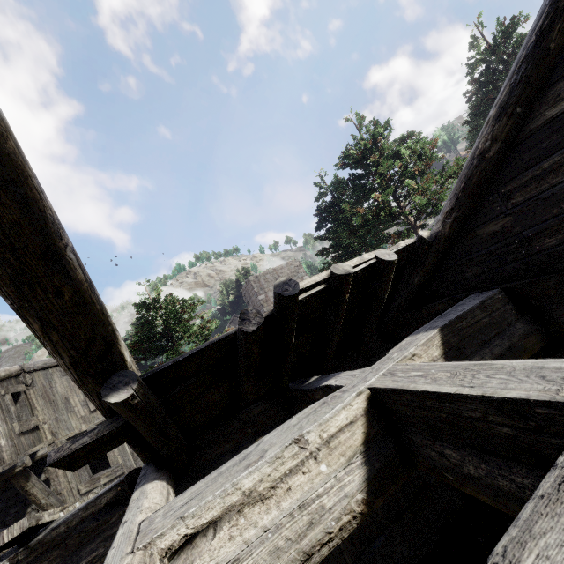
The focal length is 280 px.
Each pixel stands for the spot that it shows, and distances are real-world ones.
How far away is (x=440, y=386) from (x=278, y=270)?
27022mm

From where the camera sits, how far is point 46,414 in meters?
10.2

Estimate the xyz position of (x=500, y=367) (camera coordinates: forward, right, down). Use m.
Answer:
(1.68, 1.31, 0.51)

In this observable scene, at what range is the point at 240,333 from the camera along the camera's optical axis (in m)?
2.84

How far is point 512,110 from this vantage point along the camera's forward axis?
3.03 meters

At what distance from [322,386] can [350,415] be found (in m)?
0.96

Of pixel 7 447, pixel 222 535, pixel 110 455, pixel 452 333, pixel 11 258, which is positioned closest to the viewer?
pixel 11 258

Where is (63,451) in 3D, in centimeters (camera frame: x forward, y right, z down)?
(251, -195, 151)

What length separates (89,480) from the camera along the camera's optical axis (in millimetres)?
9852

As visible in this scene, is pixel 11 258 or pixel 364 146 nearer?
pixel 11 258

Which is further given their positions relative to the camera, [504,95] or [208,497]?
[504,95]

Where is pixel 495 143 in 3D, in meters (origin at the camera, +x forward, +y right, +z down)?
(3.23, 2.45, -1.59)

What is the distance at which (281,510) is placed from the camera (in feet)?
6.61

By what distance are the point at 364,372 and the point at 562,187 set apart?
2.84 m

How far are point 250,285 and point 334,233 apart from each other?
467 inches

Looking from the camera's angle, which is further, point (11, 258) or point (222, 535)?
point (222, 535)

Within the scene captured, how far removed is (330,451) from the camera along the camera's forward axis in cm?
222

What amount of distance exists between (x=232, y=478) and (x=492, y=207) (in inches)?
163

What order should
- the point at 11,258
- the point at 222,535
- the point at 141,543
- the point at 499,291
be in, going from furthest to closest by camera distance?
the point at 499,291
the point at 222,535
the point at 141,543
the point at 11,258

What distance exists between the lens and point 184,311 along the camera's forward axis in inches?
583

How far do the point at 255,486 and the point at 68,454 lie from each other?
1.77 m

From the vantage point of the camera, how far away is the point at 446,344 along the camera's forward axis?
297cm

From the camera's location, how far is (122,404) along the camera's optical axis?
2219mm
